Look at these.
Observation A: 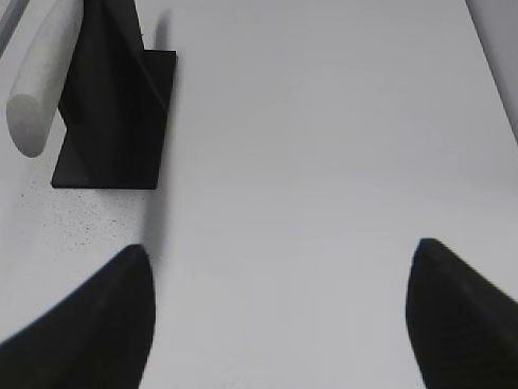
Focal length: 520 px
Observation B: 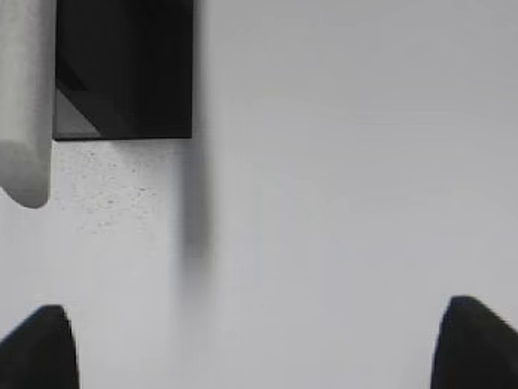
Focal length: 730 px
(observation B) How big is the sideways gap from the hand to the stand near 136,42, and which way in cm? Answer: left 6.0 cm
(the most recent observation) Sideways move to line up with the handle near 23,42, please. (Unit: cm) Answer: left 8.1 cm
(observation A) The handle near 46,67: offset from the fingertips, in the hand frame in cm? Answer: left 11.9 cm / up 1.2 cm / forward 17.2 cm
